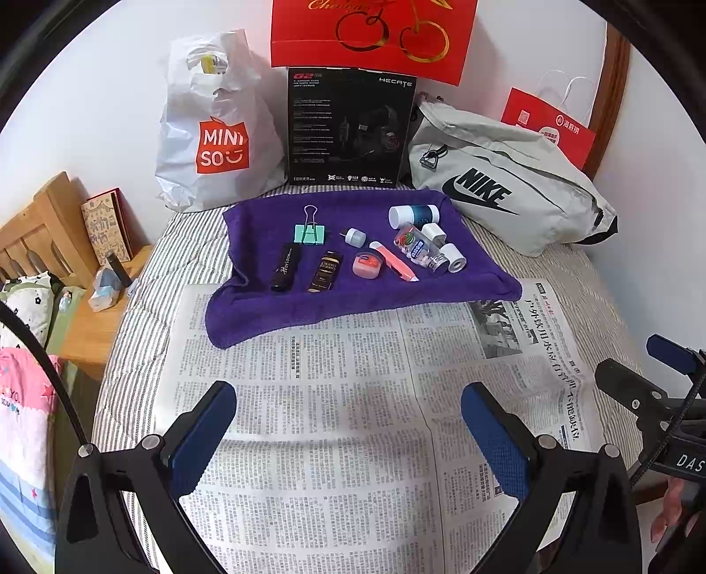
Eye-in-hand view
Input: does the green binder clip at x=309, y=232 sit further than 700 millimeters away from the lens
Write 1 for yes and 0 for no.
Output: 0
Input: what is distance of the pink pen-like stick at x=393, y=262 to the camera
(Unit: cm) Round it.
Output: 34
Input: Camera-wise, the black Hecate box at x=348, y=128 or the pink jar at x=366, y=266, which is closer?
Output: pink jar
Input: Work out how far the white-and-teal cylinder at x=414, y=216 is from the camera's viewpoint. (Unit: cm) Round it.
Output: 38
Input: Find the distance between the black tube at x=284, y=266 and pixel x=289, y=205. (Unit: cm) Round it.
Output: 13
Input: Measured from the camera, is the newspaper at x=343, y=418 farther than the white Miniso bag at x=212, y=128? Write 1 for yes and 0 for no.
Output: 0
